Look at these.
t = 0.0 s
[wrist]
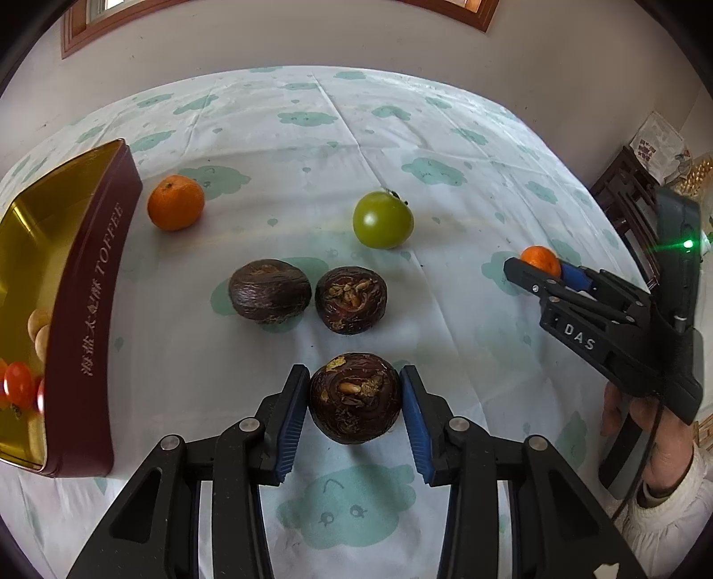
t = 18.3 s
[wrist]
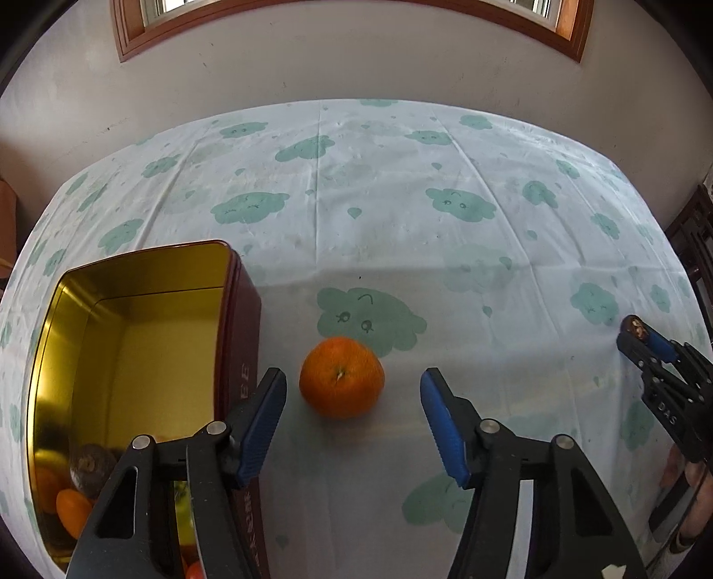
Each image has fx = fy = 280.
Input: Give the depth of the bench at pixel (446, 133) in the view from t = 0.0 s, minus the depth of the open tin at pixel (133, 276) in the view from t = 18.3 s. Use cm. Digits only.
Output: 15.7
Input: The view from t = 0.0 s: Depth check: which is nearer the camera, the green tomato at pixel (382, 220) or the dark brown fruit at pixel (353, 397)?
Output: dark brown fruit
